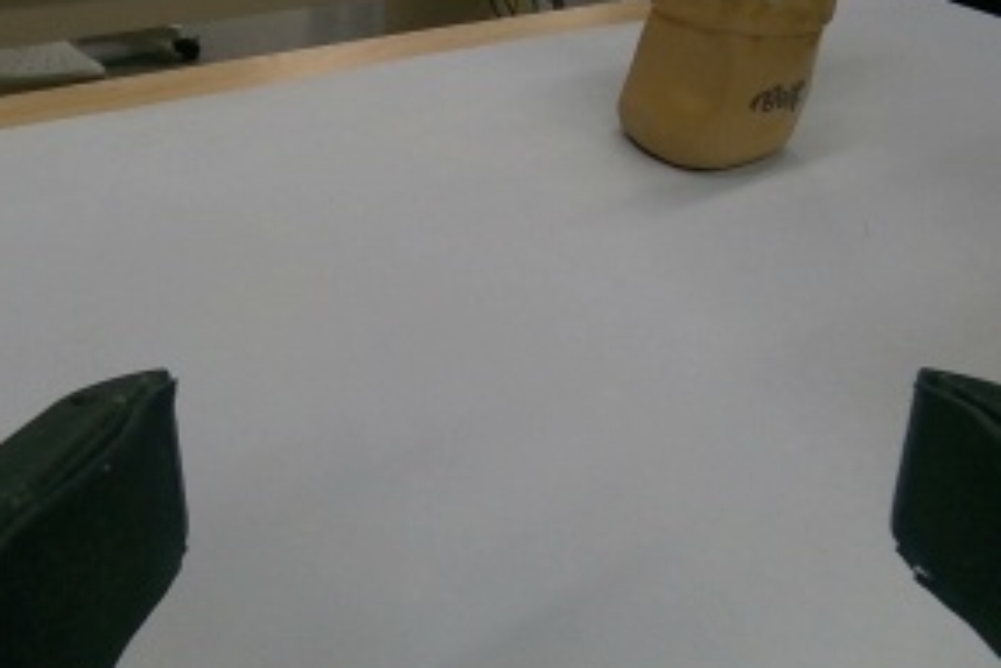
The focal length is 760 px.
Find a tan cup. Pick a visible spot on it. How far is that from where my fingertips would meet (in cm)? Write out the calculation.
Where the fingertips would meet: pixel (521, 403), depth ≈ 11.4 cm
Tan cup: pixel (726, 50), depth ≈ 30.8 cm
Ahead = object depth - fingertip depth = 30.8 - 11.4 = 19.4 cm
Right of the fingertips ≈ 10.0 cm
Down from the fingertips ≈ -13.1 cm
Total distance = √(ahead² + right² + down²) = √(19.4² + 10.0² + (-13.1)²) = 25.5 cm
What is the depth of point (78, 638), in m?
0.068
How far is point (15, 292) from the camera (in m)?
0.252
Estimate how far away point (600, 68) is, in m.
0.438
